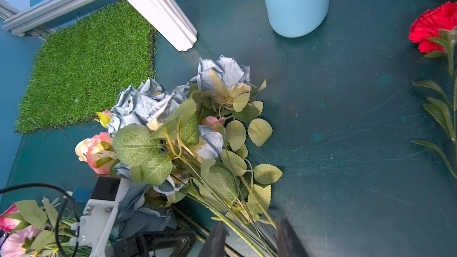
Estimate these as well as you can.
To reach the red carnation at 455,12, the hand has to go right.
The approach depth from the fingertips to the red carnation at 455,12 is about 0.171 meters.
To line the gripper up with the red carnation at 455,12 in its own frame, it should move 0.228 meters to the right and 0.108 meters up.
